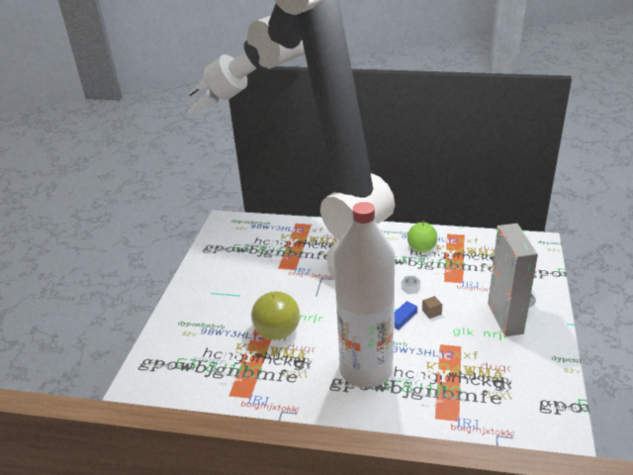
> Let me know the depth of the bottle at (x=365, y=300). (in inches) Roughly is fine.
Judging by eye, the bottle at (x=365, y=300) is 37 inches from the camera.
> depth of the spot at (x=307, y=97)
(in inches) Roughly is fine.
The spot at (x=307, y=97) has a depth from the camera of 60 inches.
> Report the depth value at the block at (x=431, y=307). (in inches) Roughly is fine.
The block at (x=431, y=307) appears at a camera distance of 45 inches.
> Can you tell me which is farther away, the spot at (x=352, y=363) or the nut at (x=410, y=284)?
Of the spot at (x=352, y=363) and the nut at (x=410, y=284), the camera is farther from the nut at (x=410, y=284).
> Which is the far one, the spot at (x=401, y=288) or the box at (x=511, y=279)?
Comparing the box at (x=511, y=279) and the spot at (x=401, y=288), the more distant object is the spot at (x=401, y=288).
> How far do you reckon the bottle at (x=365, y=300) is from the spot at (x=307, y=97), in inches? Roughly is fine.
The bottle at (x=365, y=300) and the spot at (x=307, y=97) are 29 inches apart.
> How far is the spot at (x=1, y=367) from where the picture was taken, in inches? Roughly is fine.
From where the picture was taken, the spot at (x=1, y=367) is about 78 inches away.
> the depth at the spot at (x=428, y=306), in inches? Roughly is fine.
The distance between the lens and the spot at (x=428, y=306) is 45 inches.
